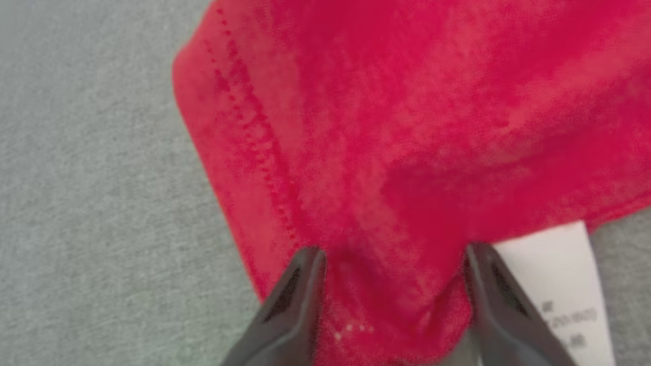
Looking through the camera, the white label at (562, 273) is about 8cm away.
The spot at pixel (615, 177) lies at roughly 9cm from the camera.
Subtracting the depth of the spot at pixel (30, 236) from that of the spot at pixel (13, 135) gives 3cm.
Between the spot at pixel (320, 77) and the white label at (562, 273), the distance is 7cm.
